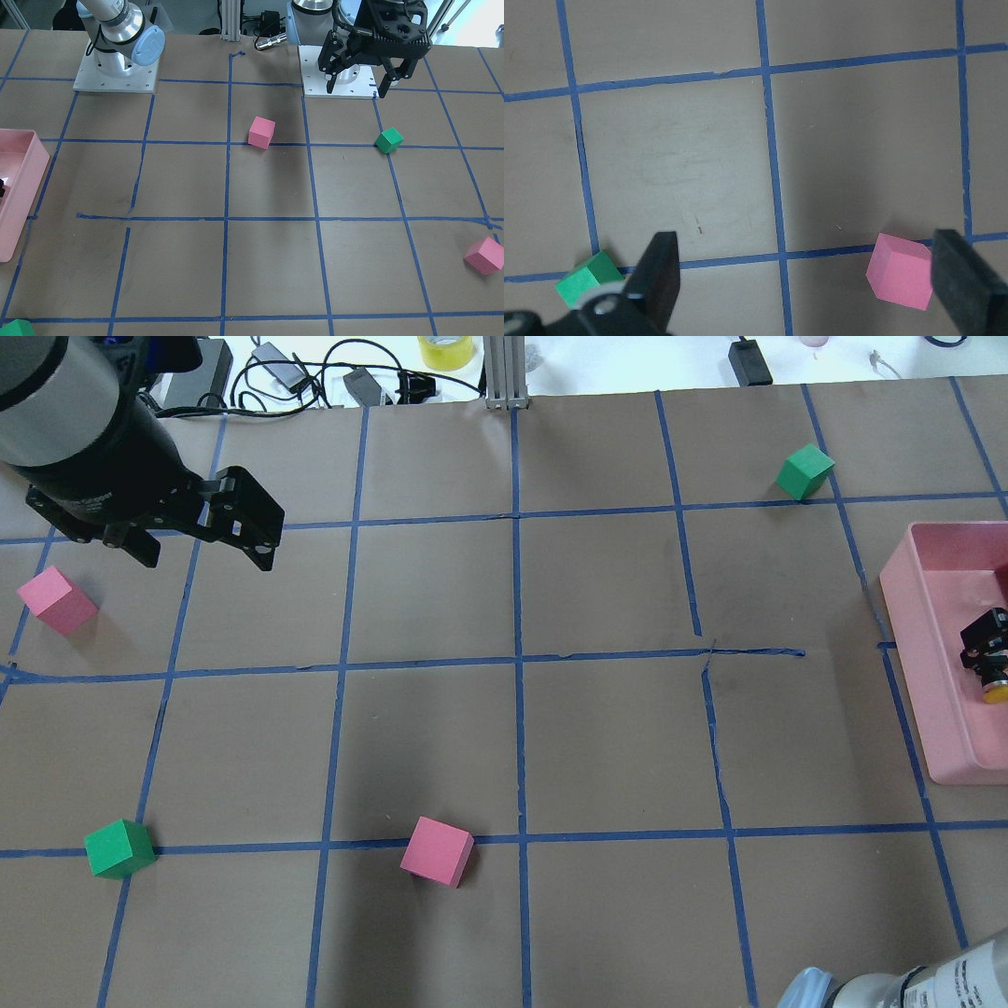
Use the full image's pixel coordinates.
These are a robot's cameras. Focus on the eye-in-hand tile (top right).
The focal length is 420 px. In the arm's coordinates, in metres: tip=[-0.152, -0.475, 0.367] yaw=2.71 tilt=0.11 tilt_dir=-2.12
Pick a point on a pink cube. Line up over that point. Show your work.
Pink cube: at (900, 271)
Going straight down, the gripper lands at: (787, 139)
Gap right in the image ≈ 0.124 m
Gap up in the image ≈ -0.142 m
Image right, in the arm's axes = (cos(yaw), sin(yaw)) = (cos(2.71), sin(2.71)) = (-0.908, 0.418)
Image up, in the arm's axes = (-sin(yaw), cos(yaw)) = (-0.418, -0.908)
Move = gap right × image right + gap up × image up = 0.124 × (-0.908, 0.418) + (-0.142) × (-0.418, -0.908) = (-0.053, 0.181) m
Target = tip + move = (-0.152, -0.475) + (-0.053, 0.181) = (-0.205, -0.294) m
Distance to move = √((-0.053)² + 0.181²) = 0.189 m
Lined up before moving (within 0.02 m)? 0.189 ≥ 0.02, so no
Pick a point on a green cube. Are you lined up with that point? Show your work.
Green cube: at (587, 279)
Going straight down, the gripper lands at: (787, 139)
Gap right in the image ≈ -0.237 m
Gap up in the image ≈ -0.158 m
Image right, in the arm's axes = (cos(yaw), sin(yaw)) = (cos(2.71), sin(2.71)) = (-0.908, 0.418)
Image up, in the arm's axes = (-sin(yaw), cos(yaw)) = (-0.418, -0.908)
Move = gap right × image right + gap up × image up = -0.237 × (-0.908, 0.418) + (-0.158) × (-0.418, -0.908) = (0.281, 0.044) m
Target = tip + move = (-0.152, -0.475) + (0.281, 0.044) = (0.129, -0.431) m
Distance to move = √(0.281² + 0.044²) = 0.284 m
Lined up (within 0.02 m)? 0.284 ≥ 0.02, so no
